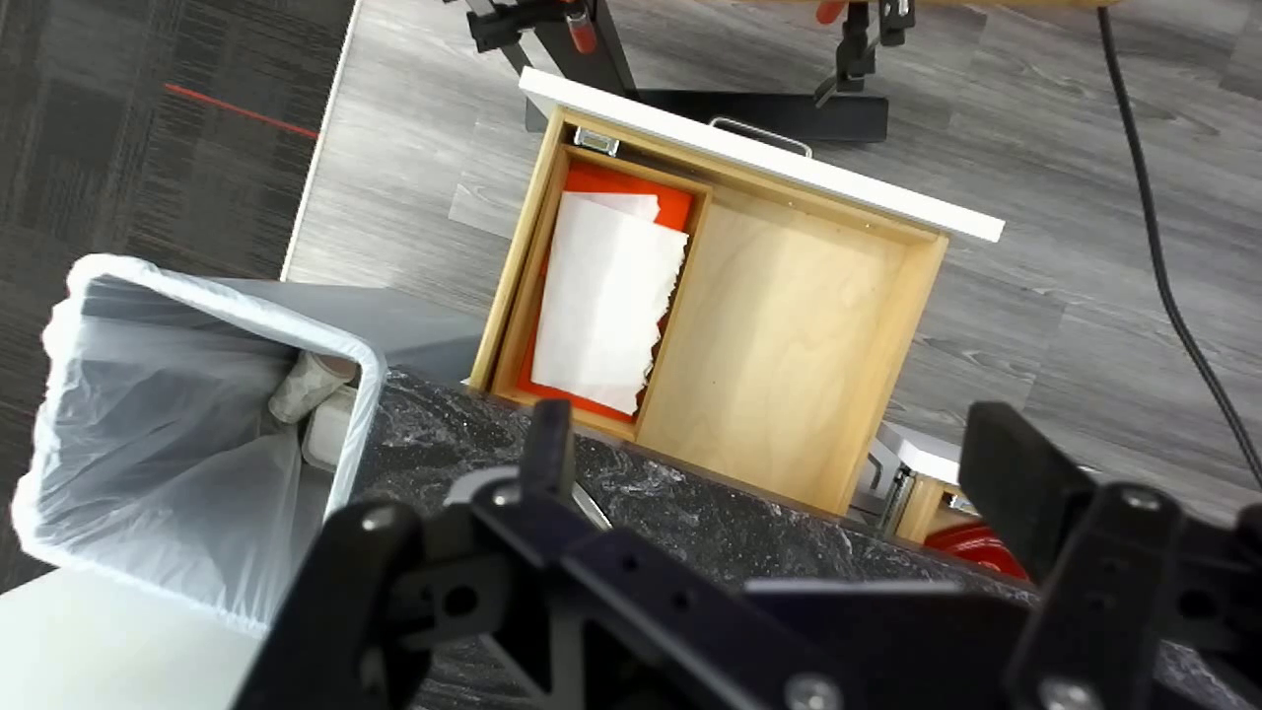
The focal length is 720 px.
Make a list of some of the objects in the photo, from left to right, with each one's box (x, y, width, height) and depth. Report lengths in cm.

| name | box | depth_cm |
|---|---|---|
| white plastic container | [302, 386, 55, 86] | 122.5 |
| open wooden drawer | [470, 69, 532, 444] | 74.0 |
| white paper | [531, 193, 156, 221] | 73.4 |
| white paper | [564, 191, 96, 31] | 72.7 |
| red round object | [924, 523, 105, 58] | 69.7 |

